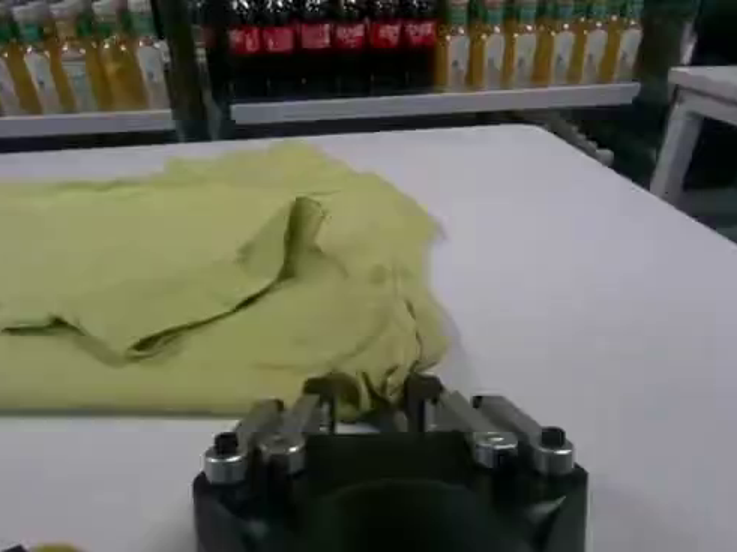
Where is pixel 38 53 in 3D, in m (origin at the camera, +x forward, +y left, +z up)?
(0.946, 0.636, 0.428)

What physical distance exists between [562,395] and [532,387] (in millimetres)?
12

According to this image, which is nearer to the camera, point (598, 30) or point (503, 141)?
point (503, 141)

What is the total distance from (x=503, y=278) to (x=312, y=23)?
0.830 m

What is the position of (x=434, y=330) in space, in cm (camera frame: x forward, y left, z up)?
(24.5, -3.2, -2.7)

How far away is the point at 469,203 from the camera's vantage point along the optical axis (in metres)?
0.369

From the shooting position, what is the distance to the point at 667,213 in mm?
355

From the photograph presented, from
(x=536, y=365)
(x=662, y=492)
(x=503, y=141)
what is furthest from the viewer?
(x=503, y=141)

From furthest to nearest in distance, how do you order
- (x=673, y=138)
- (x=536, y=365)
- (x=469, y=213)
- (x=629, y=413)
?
(x=673, y=138) > (x=469, y=213) > (x=536, y=365) > (x=629, y=413)

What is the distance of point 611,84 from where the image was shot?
1.064 m

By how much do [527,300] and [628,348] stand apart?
0.054 m

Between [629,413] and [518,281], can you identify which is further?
[518,281]

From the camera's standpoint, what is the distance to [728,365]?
22.5cm

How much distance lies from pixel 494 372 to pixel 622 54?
108.4cm

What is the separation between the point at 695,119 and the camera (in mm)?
952

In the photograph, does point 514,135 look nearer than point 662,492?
No

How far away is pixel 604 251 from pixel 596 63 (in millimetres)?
930

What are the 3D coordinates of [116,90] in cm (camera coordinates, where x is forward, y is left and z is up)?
(97.0, 49.6, 36.3)

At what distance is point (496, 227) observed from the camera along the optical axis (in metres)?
0.338

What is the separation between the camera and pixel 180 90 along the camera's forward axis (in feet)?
3.057

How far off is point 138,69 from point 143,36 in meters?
0.065

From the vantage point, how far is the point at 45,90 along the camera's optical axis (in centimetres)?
97.1

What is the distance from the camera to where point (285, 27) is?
0.931m
